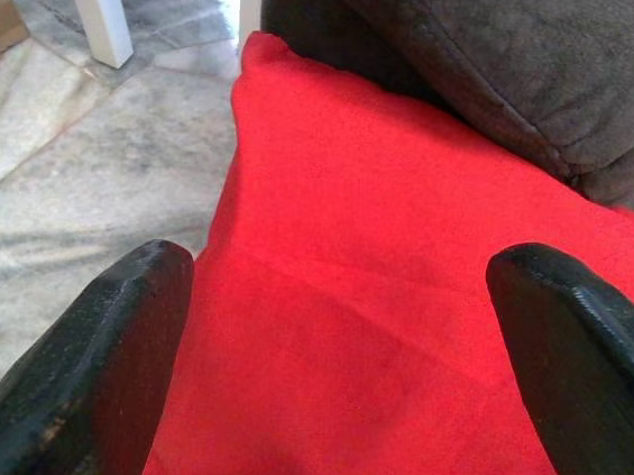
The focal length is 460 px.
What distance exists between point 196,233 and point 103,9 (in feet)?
1.269

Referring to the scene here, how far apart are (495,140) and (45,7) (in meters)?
0.939

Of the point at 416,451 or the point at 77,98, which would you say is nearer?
the point at 416,451

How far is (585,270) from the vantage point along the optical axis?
0.079m

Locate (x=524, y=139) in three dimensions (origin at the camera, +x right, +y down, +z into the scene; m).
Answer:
(0.101, -0.047, 0.219)

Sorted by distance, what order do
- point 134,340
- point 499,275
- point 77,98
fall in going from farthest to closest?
1. point 77,98
2. point 499,275
3. point 134,340

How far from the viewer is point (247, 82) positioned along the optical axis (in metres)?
0.271

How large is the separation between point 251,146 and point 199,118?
1.884 feet

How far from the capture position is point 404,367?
0.724ft

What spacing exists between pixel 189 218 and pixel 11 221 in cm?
25.1

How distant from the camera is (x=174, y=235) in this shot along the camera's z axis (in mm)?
674

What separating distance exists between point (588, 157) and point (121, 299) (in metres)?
0.223

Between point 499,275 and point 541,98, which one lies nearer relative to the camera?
point 499,275

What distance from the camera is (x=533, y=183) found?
22.0 cm

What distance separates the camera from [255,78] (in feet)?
0.886

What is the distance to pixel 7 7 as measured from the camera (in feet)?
2.433

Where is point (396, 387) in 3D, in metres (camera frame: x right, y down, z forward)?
(0.039, 0.074, 0.223)

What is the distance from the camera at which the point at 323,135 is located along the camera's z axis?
230mm

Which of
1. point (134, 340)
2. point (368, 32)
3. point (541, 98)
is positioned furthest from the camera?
point (368, 32)

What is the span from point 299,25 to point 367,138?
9.8 cm

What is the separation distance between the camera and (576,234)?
0.216 metres

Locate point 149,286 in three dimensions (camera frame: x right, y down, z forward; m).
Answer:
(-0.029, 0.009, 0.077)

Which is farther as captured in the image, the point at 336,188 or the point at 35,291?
the point at 35,291
